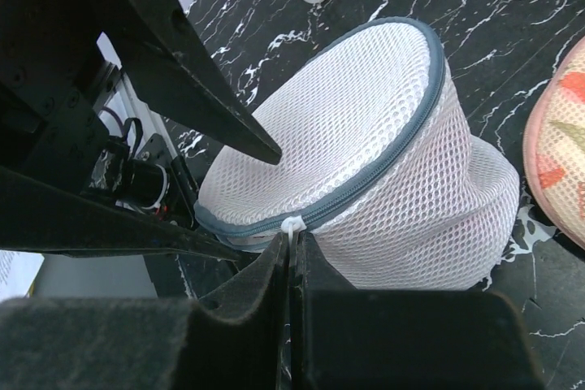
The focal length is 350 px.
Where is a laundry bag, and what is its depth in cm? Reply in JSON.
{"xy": [397, 187], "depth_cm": 14.8}
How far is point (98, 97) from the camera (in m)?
0.157
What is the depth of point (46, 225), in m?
0.097
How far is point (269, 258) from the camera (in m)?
0.109
